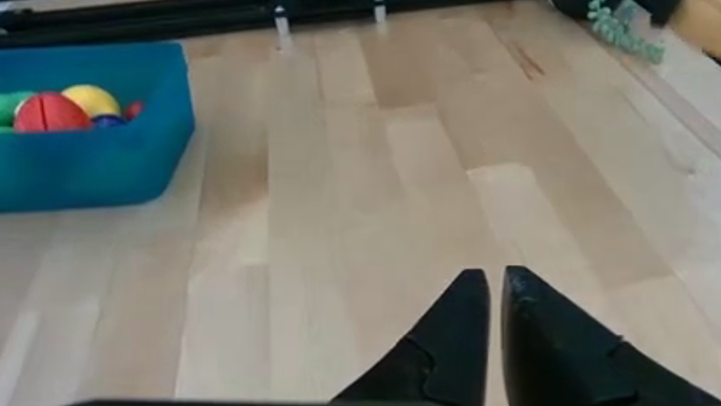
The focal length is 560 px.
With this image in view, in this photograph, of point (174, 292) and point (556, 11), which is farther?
point (556, 11)

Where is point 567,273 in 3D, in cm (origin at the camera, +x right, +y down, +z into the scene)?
(12.2, 4.2, 32.0)

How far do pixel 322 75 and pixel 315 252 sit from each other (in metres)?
0.234

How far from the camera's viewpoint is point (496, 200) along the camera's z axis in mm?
376

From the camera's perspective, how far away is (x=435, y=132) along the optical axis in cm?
44.5

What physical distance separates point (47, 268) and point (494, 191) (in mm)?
287

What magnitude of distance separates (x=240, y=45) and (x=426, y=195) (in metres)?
0.316

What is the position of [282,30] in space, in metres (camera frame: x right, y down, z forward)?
(-0.080, -0.183, 0.610)

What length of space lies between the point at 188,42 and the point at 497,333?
0.479 metres

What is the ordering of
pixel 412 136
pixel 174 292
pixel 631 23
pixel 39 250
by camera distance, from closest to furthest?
pixel 174 292 < pixel 39 250 < pixel 412 136 < pixel 631 23

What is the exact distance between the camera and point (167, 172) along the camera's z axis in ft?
1.403

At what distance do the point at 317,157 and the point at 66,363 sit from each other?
206mm

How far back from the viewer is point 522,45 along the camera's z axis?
1.793 feet

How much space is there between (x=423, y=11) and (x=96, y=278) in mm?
442

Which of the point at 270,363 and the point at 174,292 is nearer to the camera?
the point at 270,363

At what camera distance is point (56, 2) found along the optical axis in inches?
28.13

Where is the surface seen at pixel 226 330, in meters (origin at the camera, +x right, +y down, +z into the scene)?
(-0.071, 0.069, 0.320)

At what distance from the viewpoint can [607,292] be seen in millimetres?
305

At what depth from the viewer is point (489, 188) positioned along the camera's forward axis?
0.387 m

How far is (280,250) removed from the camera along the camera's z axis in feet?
1.193

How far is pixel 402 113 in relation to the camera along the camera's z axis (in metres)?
0.473

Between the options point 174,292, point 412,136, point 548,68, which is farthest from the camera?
point 548,68

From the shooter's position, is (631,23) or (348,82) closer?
(348,82)
